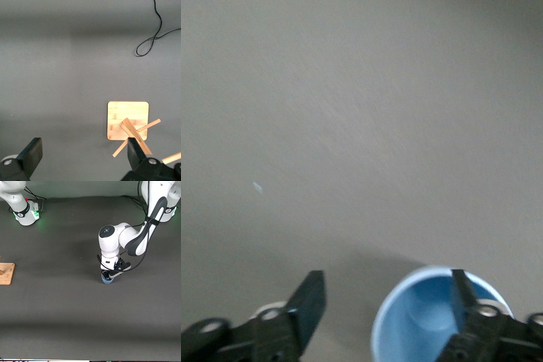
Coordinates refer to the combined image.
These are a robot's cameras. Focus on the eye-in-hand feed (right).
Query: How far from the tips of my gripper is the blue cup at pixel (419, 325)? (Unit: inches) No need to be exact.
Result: The Euclidean distance from the gripper fingertips to the blue cup at pixel (419, 325) is 4in.
